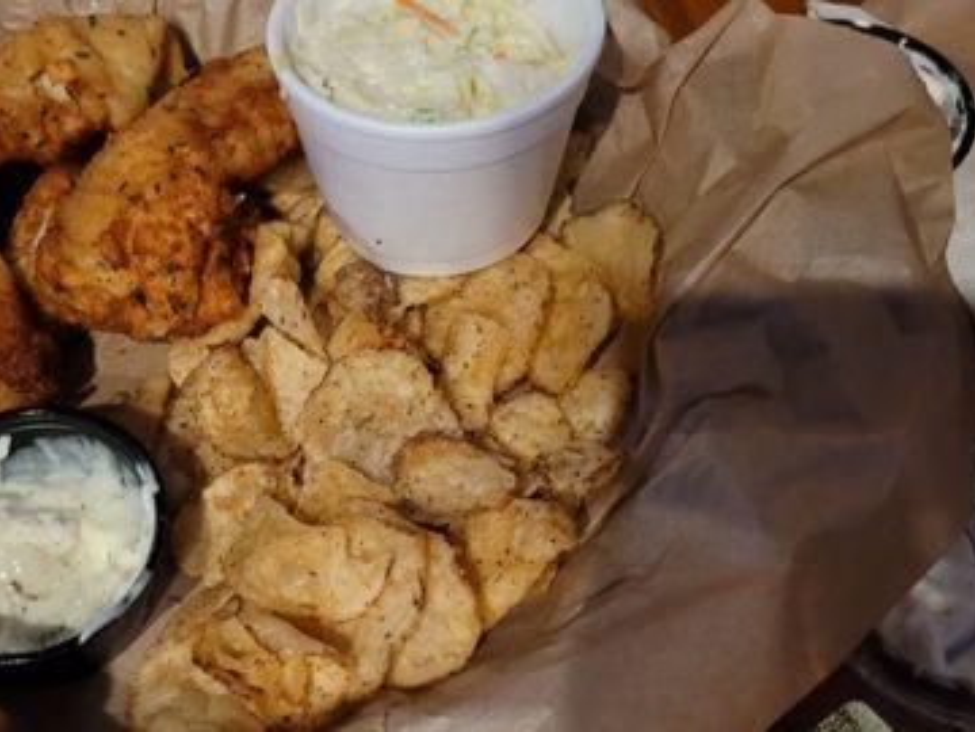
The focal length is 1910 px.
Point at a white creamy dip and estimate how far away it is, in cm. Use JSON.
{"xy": [25, 546], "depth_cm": 41.8}
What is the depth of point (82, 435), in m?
0.437
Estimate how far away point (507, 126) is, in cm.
41.6
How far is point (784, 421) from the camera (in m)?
0.391
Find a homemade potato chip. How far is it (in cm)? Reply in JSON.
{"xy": [388, 603], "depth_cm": 40.1}
